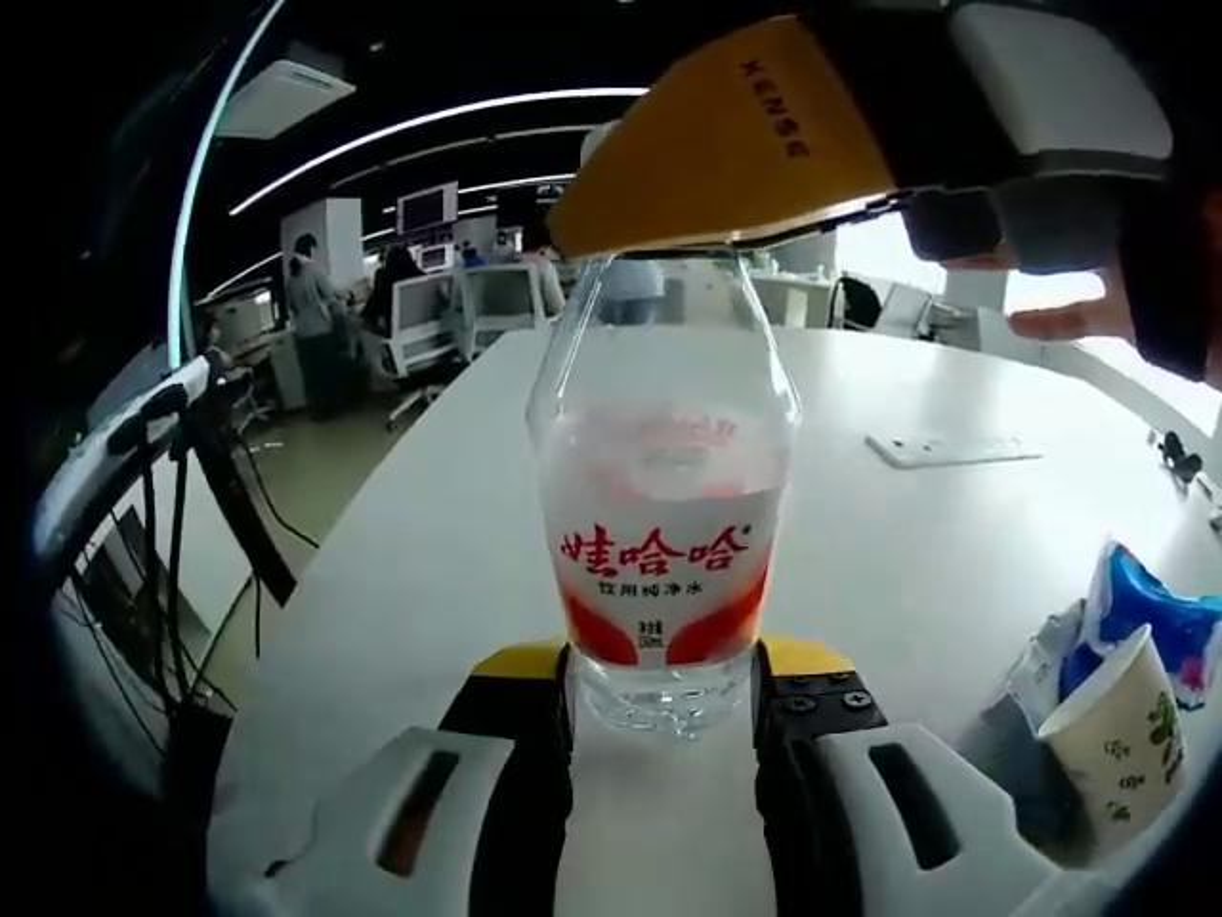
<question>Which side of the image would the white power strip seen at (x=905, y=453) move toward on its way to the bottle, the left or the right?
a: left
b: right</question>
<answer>a</answer>
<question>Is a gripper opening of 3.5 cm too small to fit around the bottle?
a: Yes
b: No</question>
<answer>a</answer>
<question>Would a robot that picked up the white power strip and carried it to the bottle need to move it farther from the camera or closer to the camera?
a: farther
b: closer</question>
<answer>b</answer>
